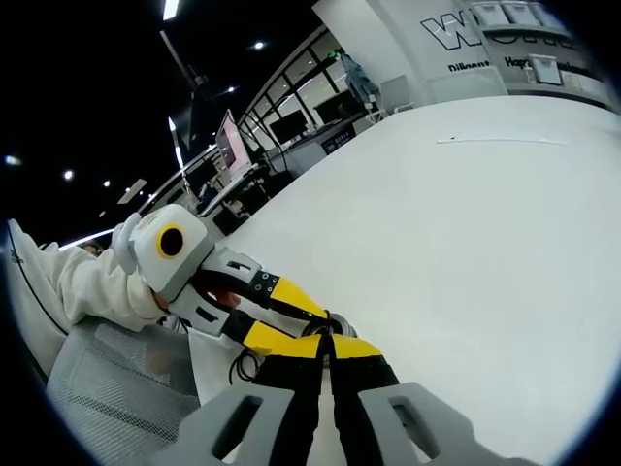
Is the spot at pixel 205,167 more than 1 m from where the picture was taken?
yep
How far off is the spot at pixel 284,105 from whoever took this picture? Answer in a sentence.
The spot at pixel 284,105 sits about 3.85 m away.
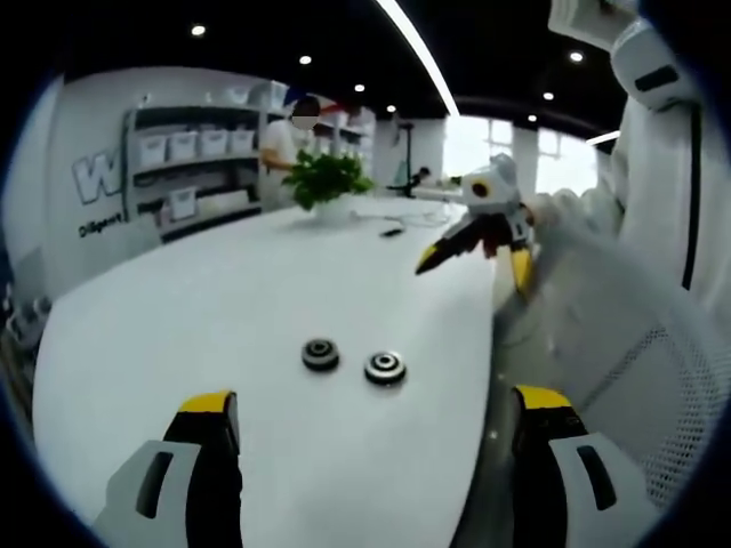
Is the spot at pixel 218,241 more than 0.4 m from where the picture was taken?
yep
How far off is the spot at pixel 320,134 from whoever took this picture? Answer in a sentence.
The spot at pixel 320,134 sits about 3.10 m away.
